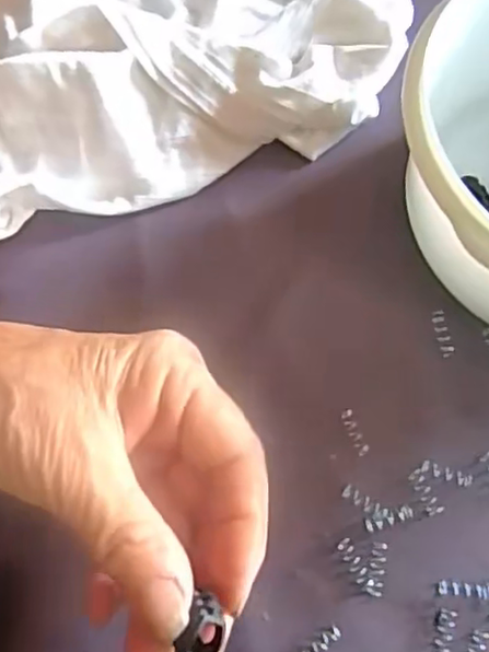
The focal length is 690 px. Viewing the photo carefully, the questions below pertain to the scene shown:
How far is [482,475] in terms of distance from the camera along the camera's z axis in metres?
0.262

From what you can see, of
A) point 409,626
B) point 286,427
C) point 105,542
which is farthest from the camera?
point 286,427

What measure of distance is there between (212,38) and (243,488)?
0.656ft

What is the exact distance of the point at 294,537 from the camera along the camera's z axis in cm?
25.7

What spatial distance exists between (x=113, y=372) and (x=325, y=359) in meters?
0.095

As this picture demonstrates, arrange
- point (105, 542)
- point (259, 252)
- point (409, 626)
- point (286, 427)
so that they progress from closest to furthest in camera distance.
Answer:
1. point (105, 542)
2. point (409, 626)
3. point (286, 427)
4. point (259, 252)

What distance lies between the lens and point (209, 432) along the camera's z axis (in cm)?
21.6

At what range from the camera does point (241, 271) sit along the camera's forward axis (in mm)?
296

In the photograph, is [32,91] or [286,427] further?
[32,91]

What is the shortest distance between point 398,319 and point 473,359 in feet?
0.113

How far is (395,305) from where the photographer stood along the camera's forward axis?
0.284m

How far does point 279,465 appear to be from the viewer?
26.6cm

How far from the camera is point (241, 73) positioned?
11.93 inches

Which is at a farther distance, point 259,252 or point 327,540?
point 259,252

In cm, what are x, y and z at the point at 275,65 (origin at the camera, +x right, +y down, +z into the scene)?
(1.4, -11.5, 30.1)

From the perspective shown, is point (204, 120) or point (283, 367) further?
point (204, 120)

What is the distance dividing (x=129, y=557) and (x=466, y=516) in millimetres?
130

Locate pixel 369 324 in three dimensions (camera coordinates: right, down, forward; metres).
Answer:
(0.052, -0.001, 0.282)

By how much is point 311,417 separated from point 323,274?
0.061 m

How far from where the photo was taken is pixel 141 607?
0.642 feet

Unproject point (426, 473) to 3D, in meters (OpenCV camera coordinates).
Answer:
(0.070, 0.056, 0.263)

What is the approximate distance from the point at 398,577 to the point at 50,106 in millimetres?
239

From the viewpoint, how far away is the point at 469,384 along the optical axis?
27.6cm
